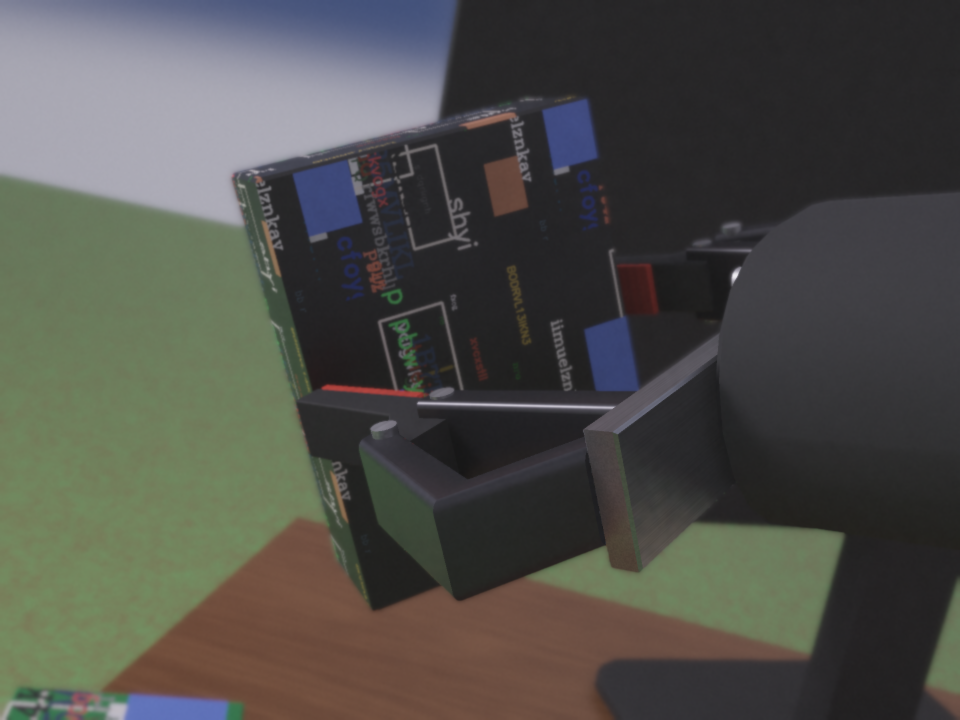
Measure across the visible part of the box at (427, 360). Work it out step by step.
Physical size ≈ 7.9 cm
Edge pixels: (291, 394), (624, 311)
Size in pixels = √((624 − 291)² + (394 − 311)²) = 343 px
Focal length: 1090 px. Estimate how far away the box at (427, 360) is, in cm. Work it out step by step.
Distance = focal length × physical size ÷ size in pixels = 1090 × 7.9 ÷ 343 = 25.1 cm
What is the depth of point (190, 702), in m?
0.431
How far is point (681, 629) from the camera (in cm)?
72.3
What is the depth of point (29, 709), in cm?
40.9
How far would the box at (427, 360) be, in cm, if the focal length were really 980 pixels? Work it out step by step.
Distance = focal length × physical size ÷ size in pixels = 980 × 7.9 ÷ 343 = 22.6 cm
